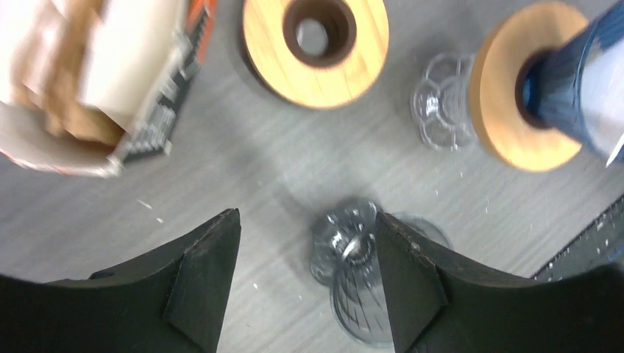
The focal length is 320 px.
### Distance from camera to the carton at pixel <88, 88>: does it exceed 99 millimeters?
yes

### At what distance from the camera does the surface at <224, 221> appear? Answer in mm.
125 millimeters

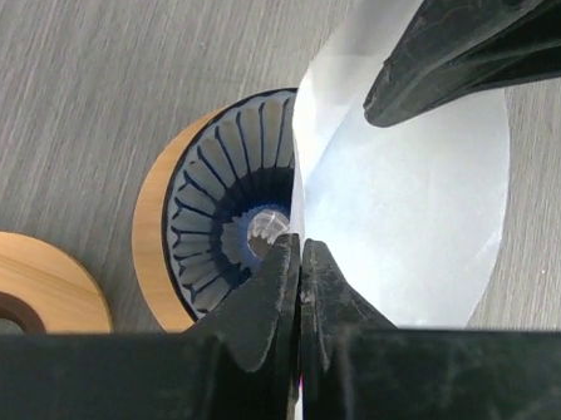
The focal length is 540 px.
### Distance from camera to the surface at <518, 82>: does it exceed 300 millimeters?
no

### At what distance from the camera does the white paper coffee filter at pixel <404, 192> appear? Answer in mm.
170 millimeters

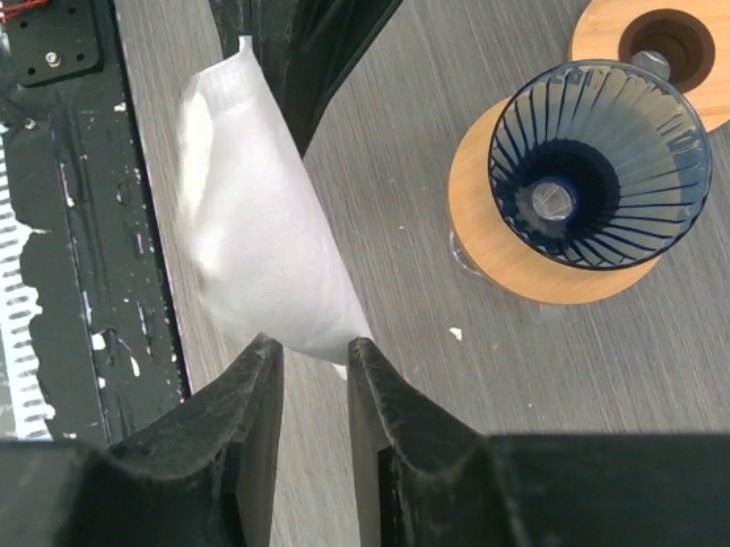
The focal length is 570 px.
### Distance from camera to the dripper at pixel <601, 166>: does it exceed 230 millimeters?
yes

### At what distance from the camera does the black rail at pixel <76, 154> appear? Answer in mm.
418 millimeters

